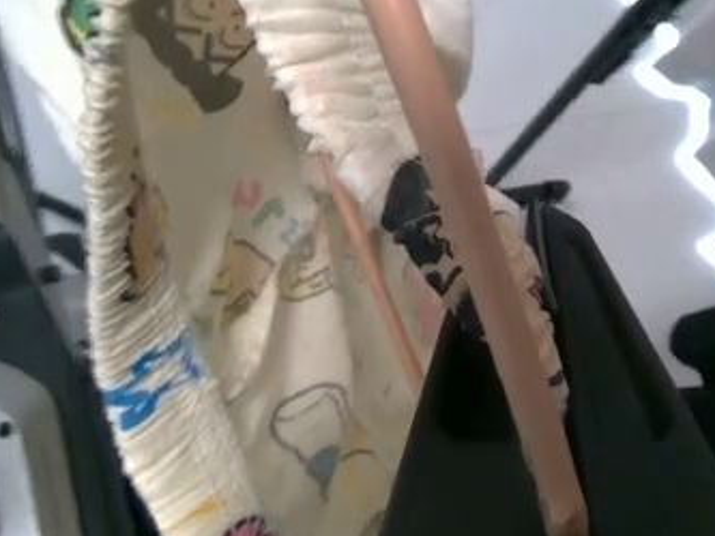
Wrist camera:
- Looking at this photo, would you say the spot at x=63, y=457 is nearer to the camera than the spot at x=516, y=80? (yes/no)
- yes
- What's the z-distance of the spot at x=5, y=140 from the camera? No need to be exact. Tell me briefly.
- Measured from the camera, the spot at x=5, y=140 is 42cm away.
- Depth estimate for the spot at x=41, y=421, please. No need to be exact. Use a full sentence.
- The range from the camera to the spot at x=41, y=421 is 38cm.
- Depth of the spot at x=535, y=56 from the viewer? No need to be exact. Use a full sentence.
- The distance from the camera to the spot at x=535, y=56 comes out to 129cm.
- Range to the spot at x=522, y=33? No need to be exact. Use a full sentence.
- From the viewpoint of this photo, the spot at x=522, y=33 is 130cm away.
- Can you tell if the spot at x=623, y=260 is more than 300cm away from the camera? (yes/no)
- no
